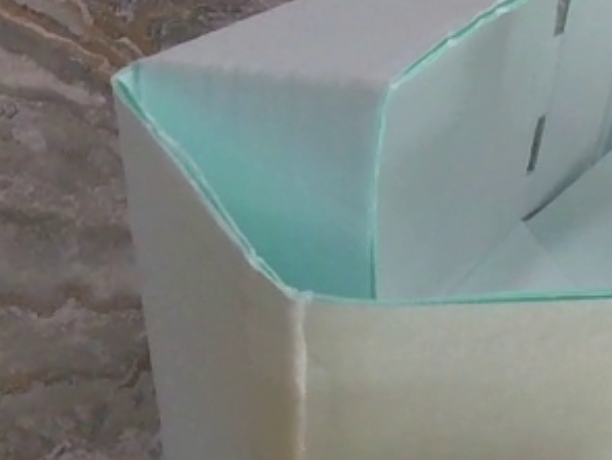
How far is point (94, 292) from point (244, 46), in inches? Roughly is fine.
3 inches.

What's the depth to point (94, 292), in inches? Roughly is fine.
7 inches.

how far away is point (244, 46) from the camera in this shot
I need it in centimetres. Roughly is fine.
11 centimetres.

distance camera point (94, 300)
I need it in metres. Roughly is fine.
0.18 metres.

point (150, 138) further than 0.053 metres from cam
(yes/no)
Yes.

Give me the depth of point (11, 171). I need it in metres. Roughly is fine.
0.19 metres.

